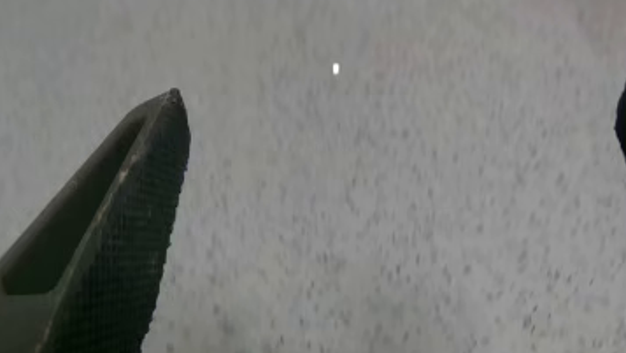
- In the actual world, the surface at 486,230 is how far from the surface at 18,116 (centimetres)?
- 33.5 centimetres
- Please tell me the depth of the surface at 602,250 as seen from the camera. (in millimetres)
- 305 millimetres
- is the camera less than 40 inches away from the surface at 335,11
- Yes
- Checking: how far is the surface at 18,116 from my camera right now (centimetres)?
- 42.3 centimetres
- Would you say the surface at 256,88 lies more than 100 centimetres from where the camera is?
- No
